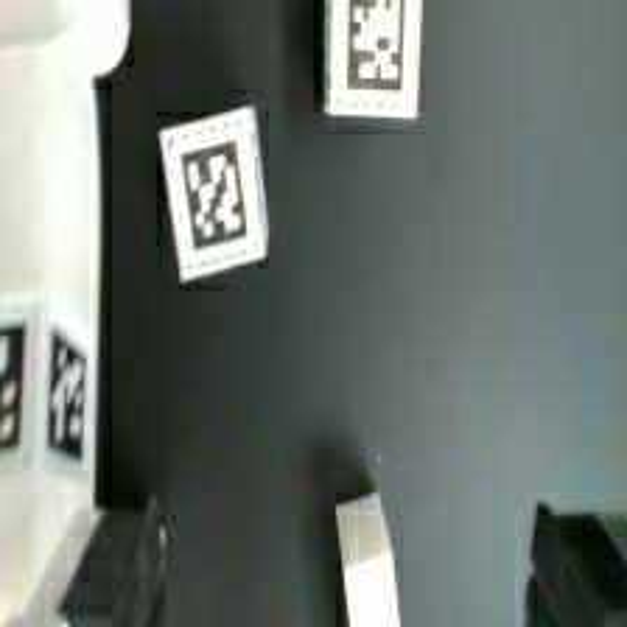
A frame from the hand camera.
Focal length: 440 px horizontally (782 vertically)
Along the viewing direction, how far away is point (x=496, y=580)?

222 millimetres

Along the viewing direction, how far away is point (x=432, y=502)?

214 millimetres

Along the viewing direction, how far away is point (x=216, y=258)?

162 millimetres

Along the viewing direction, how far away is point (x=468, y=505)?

215 millimetres

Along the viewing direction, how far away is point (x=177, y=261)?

190 millimetres

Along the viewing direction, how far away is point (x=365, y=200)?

191 millimetres

